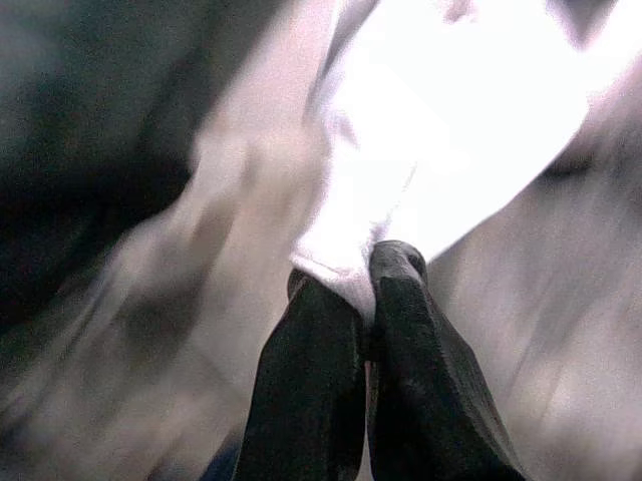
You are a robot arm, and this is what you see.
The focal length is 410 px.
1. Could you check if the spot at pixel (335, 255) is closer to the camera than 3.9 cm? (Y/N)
N.
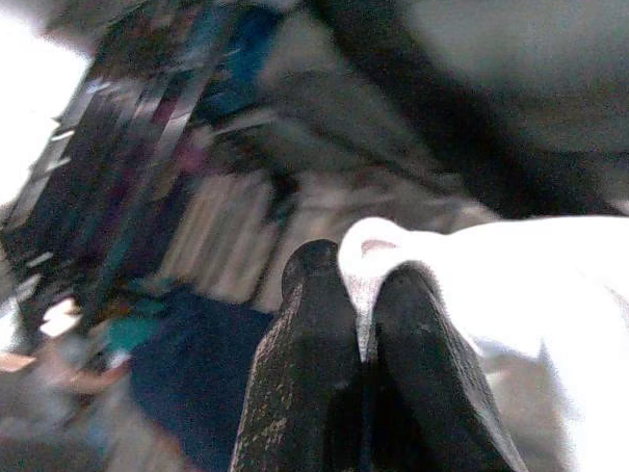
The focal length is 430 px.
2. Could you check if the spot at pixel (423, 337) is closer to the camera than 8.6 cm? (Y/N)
Y.
